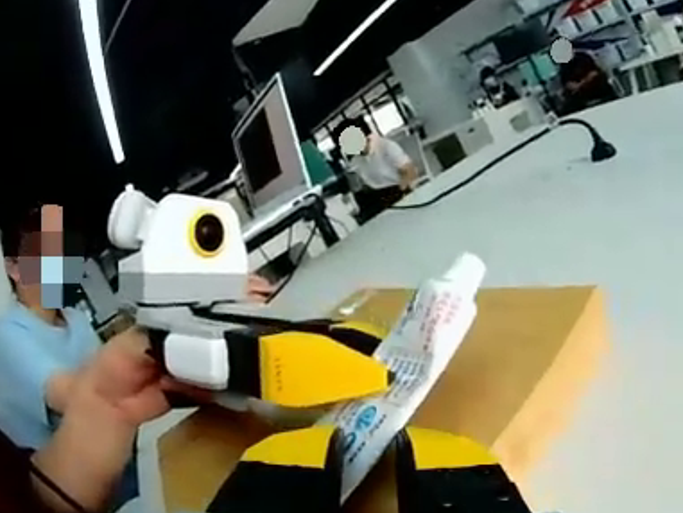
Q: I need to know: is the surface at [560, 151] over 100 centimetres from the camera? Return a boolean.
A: false
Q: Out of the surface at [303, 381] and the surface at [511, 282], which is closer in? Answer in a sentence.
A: It looks like the surface at [303, 381] is nearer.
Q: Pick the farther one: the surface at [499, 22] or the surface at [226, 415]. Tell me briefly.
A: The surface at [499, 22], I'd say.
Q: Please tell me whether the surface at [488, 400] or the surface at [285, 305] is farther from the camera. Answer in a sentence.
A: The farther one is the surface at [285, 305].
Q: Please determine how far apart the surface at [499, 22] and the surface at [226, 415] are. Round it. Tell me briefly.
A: Best guess: 587 centimetres.
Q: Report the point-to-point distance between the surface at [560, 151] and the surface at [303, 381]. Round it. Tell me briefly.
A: Somewhere around 61 centimetres.
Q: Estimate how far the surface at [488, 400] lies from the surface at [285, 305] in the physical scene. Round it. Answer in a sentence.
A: I get 44 centimetres.
